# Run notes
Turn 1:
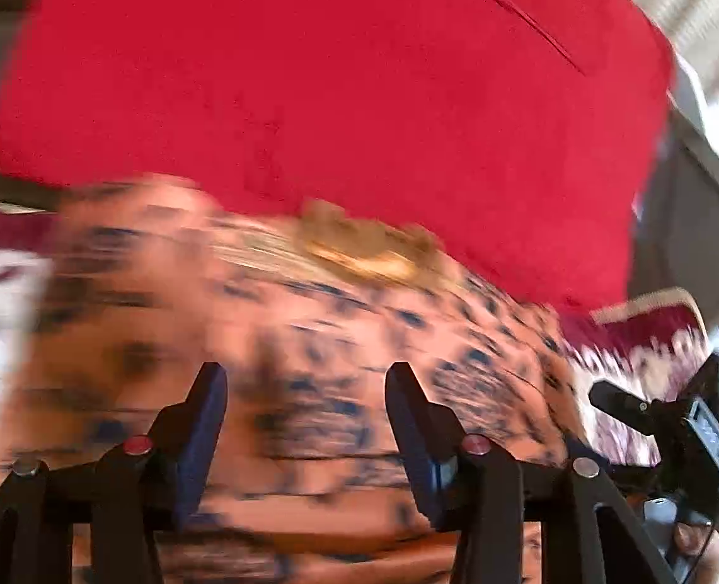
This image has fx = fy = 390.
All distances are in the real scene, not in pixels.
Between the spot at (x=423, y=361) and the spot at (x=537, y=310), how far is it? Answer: Best guess: 0.210m.
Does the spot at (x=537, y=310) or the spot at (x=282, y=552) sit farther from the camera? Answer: The spot at (x=537, y=310) is further away.
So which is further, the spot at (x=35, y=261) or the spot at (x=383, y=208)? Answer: I think the spot at (x=383, y=208).
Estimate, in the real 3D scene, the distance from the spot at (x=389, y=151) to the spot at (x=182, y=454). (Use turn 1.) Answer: My estimate is 0.319m.
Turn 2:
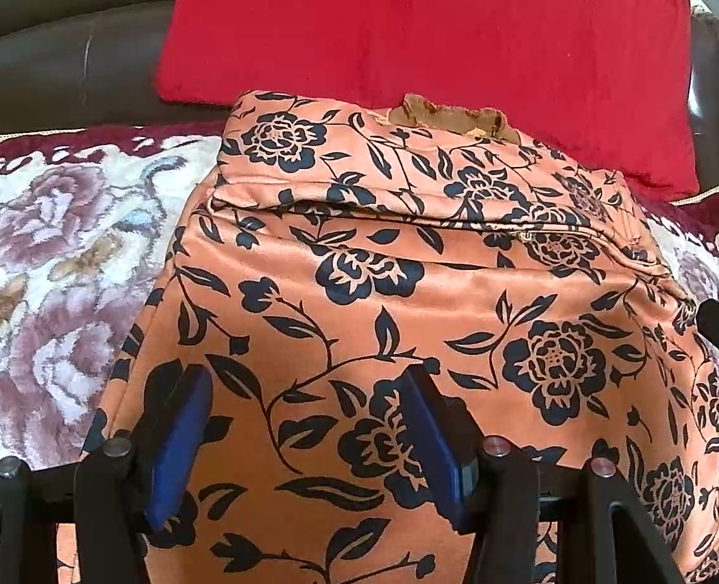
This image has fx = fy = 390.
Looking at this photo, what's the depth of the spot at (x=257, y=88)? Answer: I'd say 0.364m.
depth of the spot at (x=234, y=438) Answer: Estimated at 0.163m.
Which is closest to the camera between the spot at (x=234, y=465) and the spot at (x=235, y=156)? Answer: That's the spot at (x=234, y=465).
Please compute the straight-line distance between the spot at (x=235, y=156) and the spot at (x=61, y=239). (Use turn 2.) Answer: Somewhere around 0.149m.
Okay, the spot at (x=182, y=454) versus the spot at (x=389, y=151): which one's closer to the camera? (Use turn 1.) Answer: The spot at (x=182, y=454) is the nearer one.
